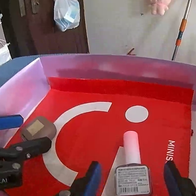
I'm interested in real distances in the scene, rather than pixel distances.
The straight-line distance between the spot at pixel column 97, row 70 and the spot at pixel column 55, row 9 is 30.1 inches.
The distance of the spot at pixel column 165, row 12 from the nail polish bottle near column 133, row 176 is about 47.4 inches.
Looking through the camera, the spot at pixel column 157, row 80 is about 8.3 inches away.
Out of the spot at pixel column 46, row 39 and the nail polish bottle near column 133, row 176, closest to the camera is the nail polish bottle near column 133, row 176.
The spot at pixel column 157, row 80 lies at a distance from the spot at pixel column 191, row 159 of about 4.8 inches.
